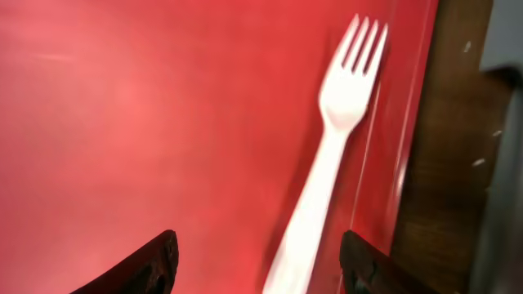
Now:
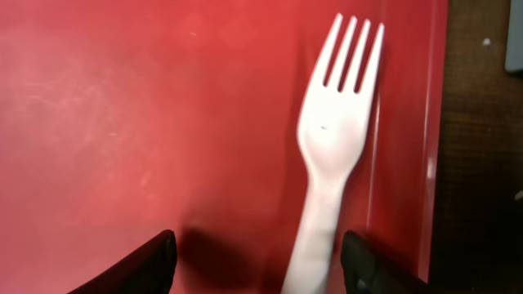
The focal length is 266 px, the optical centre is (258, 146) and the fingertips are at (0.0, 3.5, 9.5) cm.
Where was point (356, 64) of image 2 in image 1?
[365, 52]
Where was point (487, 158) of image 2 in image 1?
[456, 133]
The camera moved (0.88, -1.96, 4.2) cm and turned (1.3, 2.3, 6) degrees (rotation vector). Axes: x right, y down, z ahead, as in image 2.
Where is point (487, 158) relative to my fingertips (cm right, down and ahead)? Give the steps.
Match in image 1: (456, 133)
Lens distortion: small
With the camera's turn undone = (456, 133) rotated by (-1.3, -2.3, -6) degrees = (438, 120)
Shift in x = 438 - 487 = -49 px
Pixels from centre = 438 - 258 = 180 px
Depth = (focal length * move right - pixels from centre * move ahead) / shift = (266 * 0.88 - 180 * 4.2) / (-49) = (234.08 - 756) / (-49) = -521.92 / (-49) = 10.7 cm
Right of the camera = (x - centre x) * depth / focal length = (487 - 258) * 10.7 / 266 = 9.2 cm
Down from the camera = (y - centre y) * depth / focal length = (158 - 146) * 10.7 / 266 = 0.5 cm
Offset = (right, down, depth) - fingertips = (9.2, 0.5, 10.7) - (0.0, 3.5, 9.5) = (9.2, -3.0, 1.2) cm
Would the fingertips close on that exact spot? no
